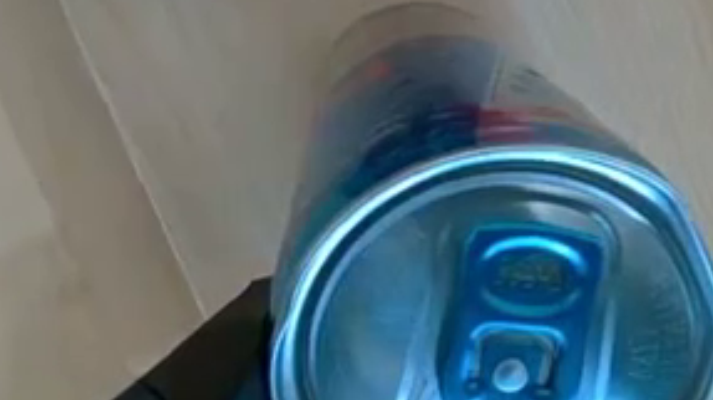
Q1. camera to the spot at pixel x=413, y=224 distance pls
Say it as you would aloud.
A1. Nine centimetres

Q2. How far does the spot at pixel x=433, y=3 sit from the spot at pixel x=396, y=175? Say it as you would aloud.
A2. Fourteen centimetres

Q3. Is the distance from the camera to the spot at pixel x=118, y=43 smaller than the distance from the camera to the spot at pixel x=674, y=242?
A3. No

